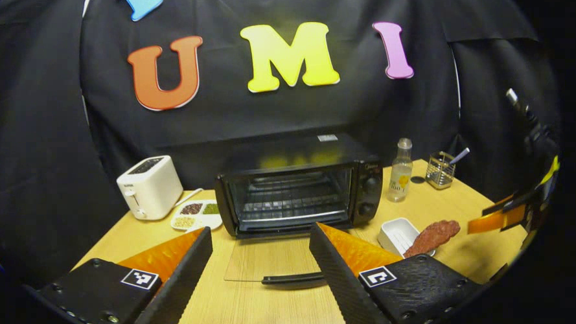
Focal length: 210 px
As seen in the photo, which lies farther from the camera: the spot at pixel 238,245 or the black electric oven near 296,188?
I think the black electric oven near 296,188.

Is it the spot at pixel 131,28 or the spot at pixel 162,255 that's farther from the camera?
The more distant is the spot at pixel 131,28.

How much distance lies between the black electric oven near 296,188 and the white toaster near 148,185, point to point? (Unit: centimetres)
Somewhere around 39.9 cm.

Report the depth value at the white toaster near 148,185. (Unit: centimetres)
Depth: 44.7 cm.

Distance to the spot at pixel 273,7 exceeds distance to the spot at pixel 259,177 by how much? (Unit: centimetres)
by 20.7 cm

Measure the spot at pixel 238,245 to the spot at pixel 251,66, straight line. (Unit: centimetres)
approx 62.7 cm

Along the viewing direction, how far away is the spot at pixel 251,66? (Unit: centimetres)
Somewhere near 63.4 cm.

